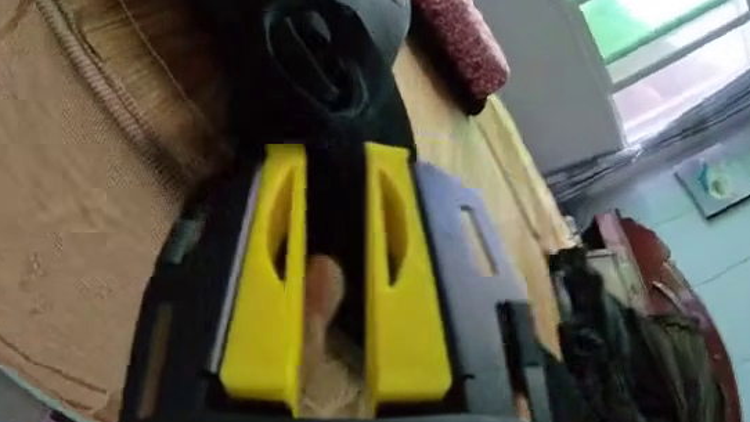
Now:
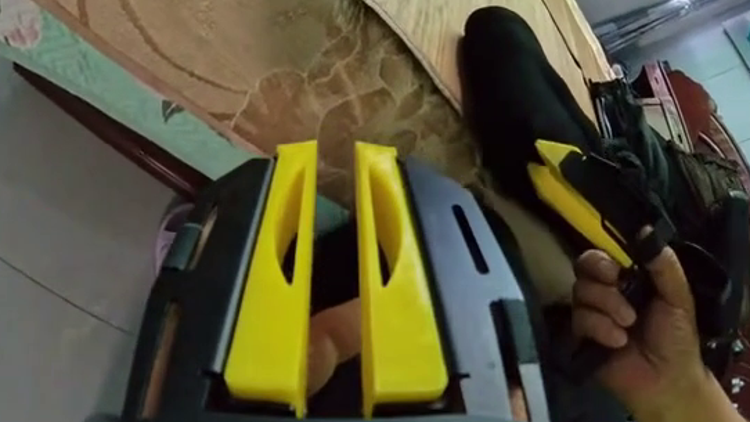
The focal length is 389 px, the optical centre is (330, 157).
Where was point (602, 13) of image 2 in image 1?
[552, 163]
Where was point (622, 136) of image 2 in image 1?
[581, 311]
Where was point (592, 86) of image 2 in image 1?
[551, 258]
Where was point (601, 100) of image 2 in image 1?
[560, 273]
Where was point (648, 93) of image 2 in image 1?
[599, 244]
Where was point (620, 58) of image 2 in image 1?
[570, 209]
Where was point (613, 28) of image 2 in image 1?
[563, 178]
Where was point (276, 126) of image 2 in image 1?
hidden
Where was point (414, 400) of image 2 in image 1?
on the gripper
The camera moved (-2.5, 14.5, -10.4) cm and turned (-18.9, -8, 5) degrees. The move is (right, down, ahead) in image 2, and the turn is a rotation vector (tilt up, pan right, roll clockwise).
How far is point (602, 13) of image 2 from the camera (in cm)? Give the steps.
In image 1: (552, 163)
Lens distortion: too large to triangulate
Estimated depth ≈ 252.9 cm
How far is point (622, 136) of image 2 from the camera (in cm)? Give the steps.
In image 1: (581, 311)
Lens distortion: too large to triangulate
Estimated depth ≈ 106.7 cm
